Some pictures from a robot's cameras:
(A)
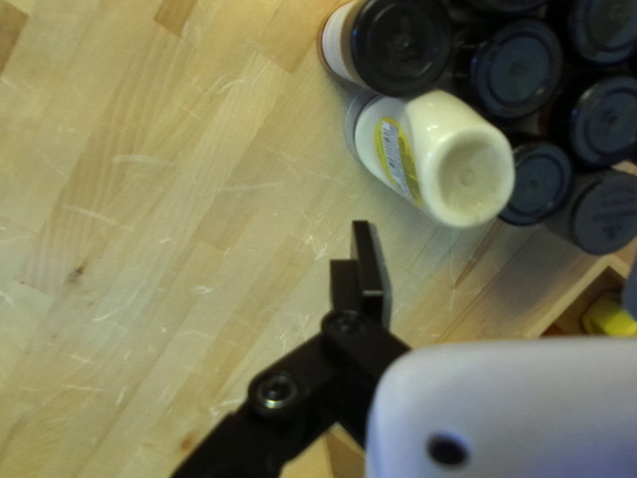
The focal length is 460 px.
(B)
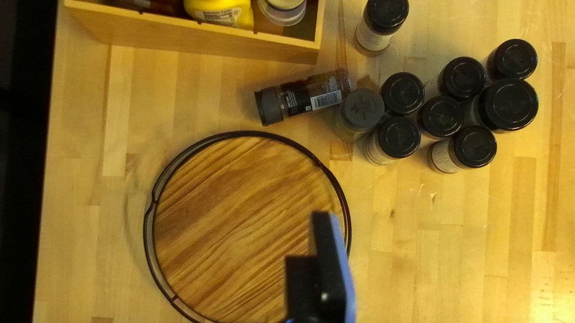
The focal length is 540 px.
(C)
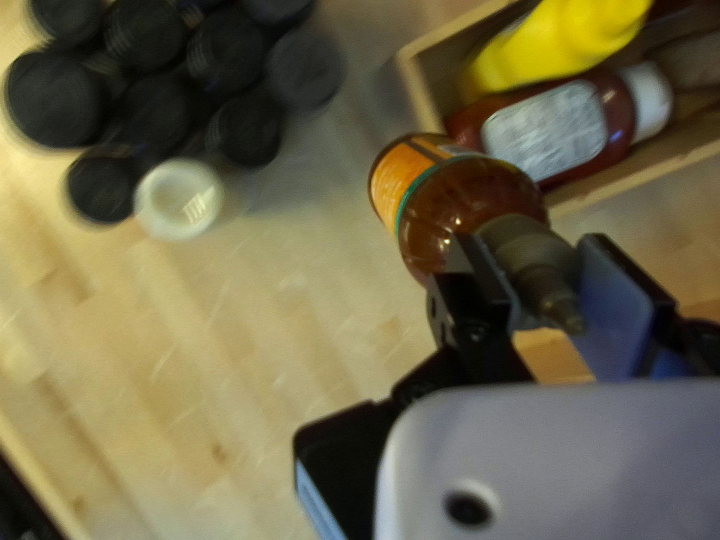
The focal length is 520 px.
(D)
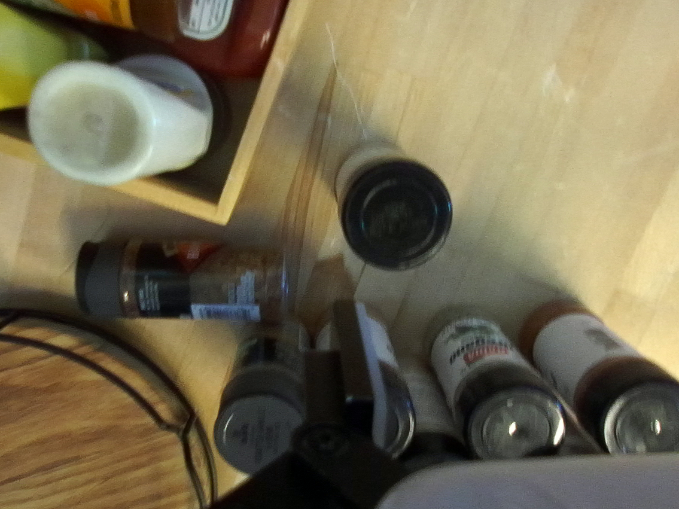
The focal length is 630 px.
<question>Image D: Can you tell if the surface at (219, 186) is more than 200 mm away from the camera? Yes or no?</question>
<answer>Yes.</answer>
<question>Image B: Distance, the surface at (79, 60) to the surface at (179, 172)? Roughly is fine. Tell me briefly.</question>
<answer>Close to 197 mm.</answer>
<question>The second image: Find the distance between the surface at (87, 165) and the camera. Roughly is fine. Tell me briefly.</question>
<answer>Somewhere near 670 mm.</answer>
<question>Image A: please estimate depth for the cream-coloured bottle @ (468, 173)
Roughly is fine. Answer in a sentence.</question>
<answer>The camera is 186 mm from the cream-coloured bottle @ (468, 173).</answer>
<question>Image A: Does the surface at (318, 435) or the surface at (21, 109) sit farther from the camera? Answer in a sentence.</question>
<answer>The surface at (21, 109) is the more distant one.</answer>
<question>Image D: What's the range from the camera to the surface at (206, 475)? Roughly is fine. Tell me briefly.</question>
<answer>Somewhere near 374 mm.</answer>
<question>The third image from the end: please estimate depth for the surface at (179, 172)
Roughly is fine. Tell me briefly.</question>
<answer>Roughly 645 mm.</answer>
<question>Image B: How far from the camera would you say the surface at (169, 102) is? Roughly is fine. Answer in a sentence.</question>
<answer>It's about 679 mm away.</answer>
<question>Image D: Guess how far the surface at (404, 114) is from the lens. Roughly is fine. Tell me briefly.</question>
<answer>About 351 mm.</answer>
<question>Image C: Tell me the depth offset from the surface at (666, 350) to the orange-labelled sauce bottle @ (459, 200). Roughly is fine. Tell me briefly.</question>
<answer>Just about 53 mm.</answer>
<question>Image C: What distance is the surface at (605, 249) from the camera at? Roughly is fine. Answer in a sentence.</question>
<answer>It's about 159 mm away.</answer>
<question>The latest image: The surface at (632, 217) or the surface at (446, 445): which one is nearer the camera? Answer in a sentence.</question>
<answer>It looks like the surface at (446, 445) is nearer.</answer>
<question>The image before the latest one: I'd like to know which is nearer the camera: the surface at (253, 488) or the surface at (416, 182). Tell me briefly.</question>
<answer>Looks like the surface at (416, 182).</answer>
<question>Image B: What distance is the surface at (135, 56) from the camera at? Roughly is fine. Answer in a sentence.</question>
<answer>It's 683 mm away.</answer>
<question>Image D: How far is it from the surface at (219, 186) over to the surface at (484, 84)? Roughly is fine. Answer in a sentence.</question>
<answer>I'd say 154 mm.</answer>
